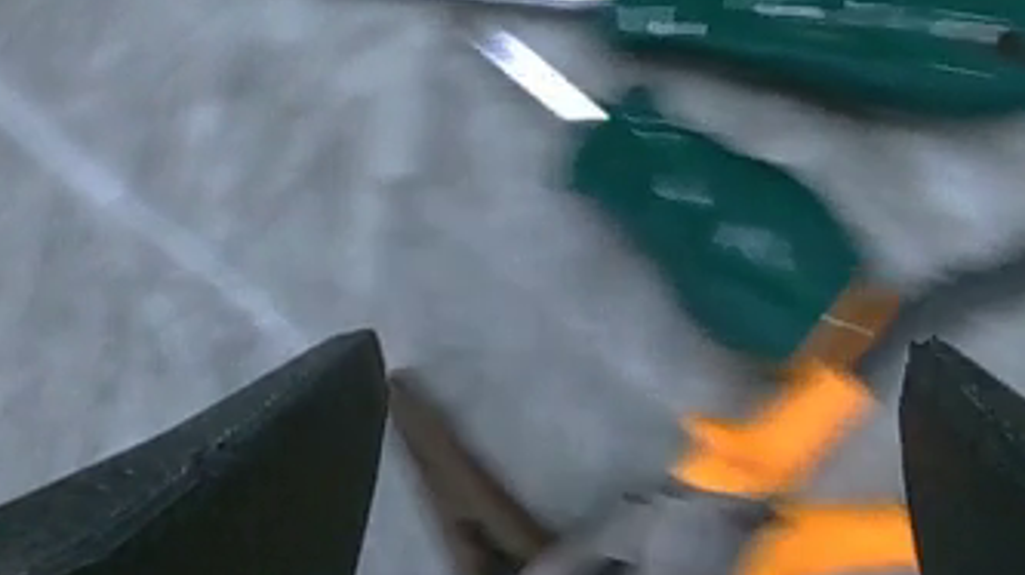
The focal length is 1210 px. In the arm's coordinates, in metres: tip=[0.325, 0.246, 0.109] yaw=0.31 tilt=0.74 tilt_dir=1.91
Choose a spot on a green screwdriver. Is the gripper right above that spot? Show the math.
Green screwdriver: pixel (715, 229)
Where the gripper would land: (660, 269)
Offset right in the image ≈ 0.010 m
Offset up in the image ≈ 0.008 m
Image right, in the arm's axes = (cos(yaw), sin(yaw)) = (cos(0.31), sin(0.31)) = (0.952, 0.305)
Image up, in the arm's axes = (-sin(yaw), cos(yaw)) = (-0.305, 0.952)
Move = offset right × image right + offset up × image up = 0.010 × (0.952, 0.305) + 0.008 × (-0.305, 0.952) = (0.007, 0.011) m
Goal = tip + move = (0.325, 0.246) + (0.007, 0.011) = (0.332, 0.257) m
Length of the move = √(0.007² + 0.011²) = 0.013 m
Lined up (within 0.02 m)? 0.013 < 0.02, so yes
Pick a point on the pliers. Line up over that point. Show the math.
Pliers: pixel (731, 545)
Where the gripper would land: (660, 269)
Offset right in the image ≈ 0.014 m
Offset up in the image ≈ -0.055 m
Image right, in the arm's axes = (cos(yaw), sin(yaw)) = (cos(0.31), sin(0.31)) = (0.952, 0.305)
Image up, in the arm's axes = (-sin(yaw), cos(yaw)) = (-0.305, 0.952)
Move = offset right × image right + offset up × image up = 0.014 × (0.952, 0.305) + (-0.055) × (-0.305, 0.952) = (0.030, -0.048) m
Goal = tip + move = (0.325, 0.246) + (0.030, -0.048) = (0.355, 0.198) m
Length of the move = √(0.030² + (-0.048)²) = 0.057 m
Already lined up (within 0.02 m)? 0.057 ≥ 0.02, so no
